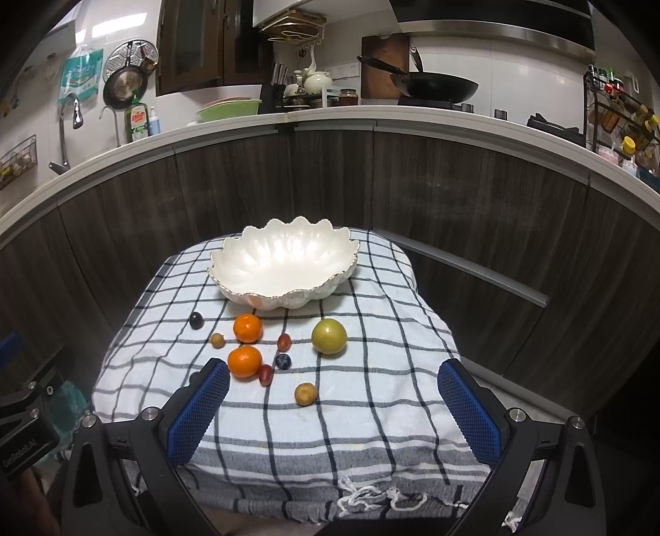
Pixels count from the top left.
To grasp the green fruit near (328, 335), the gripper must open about 4.5 centimeters.
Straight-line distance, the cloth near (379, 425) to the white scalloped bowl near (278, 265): 38.1 centimeters.
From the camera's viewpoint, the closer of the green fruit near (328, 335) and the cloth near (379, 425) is the cloth.
